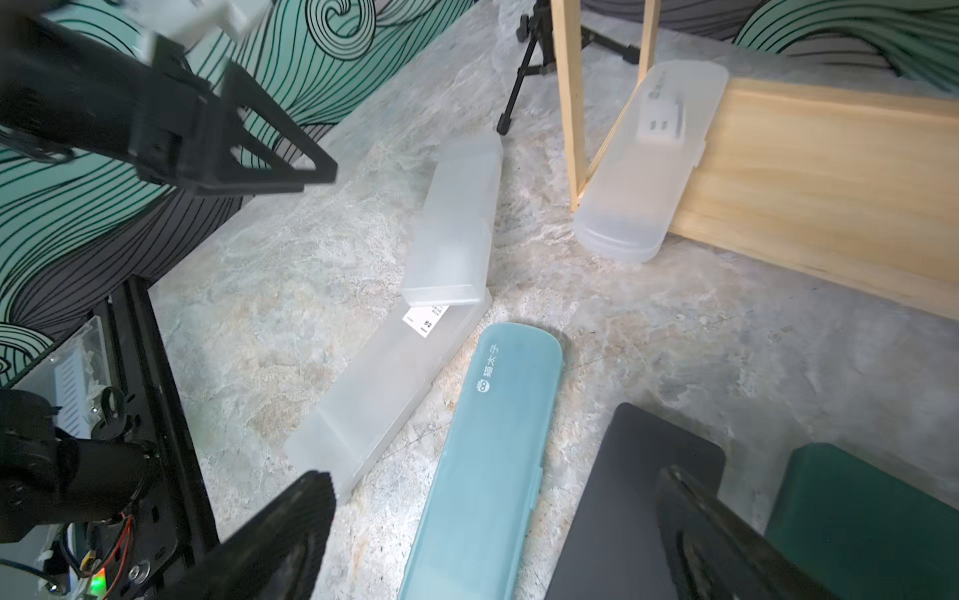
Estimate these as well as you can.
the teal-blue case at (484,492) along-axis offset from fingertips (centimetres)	9.4
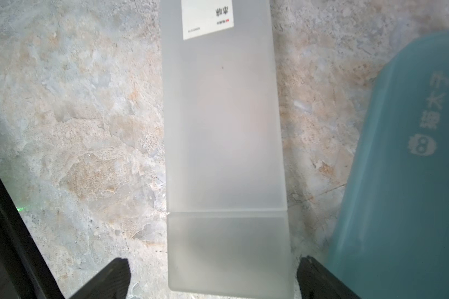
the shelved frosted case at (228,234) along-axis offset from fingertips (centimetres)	2.3
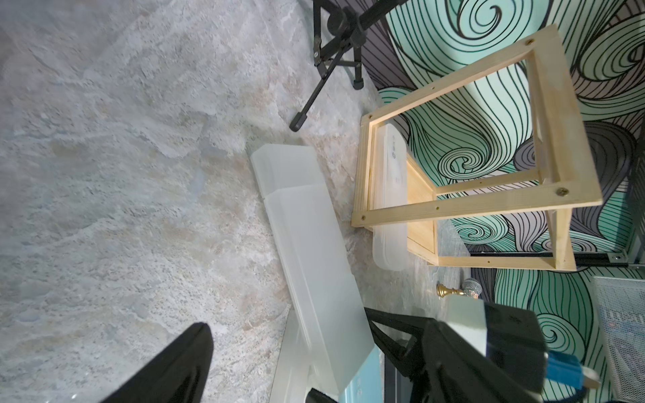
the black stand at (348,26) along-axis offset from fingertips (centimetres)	24.3
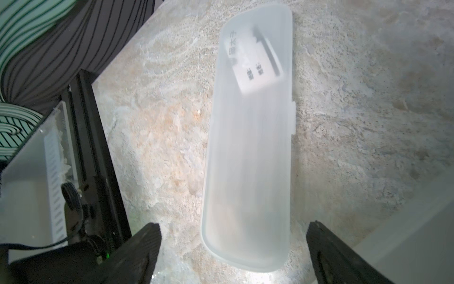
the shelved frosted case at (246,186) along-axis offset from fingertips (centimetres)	4.7
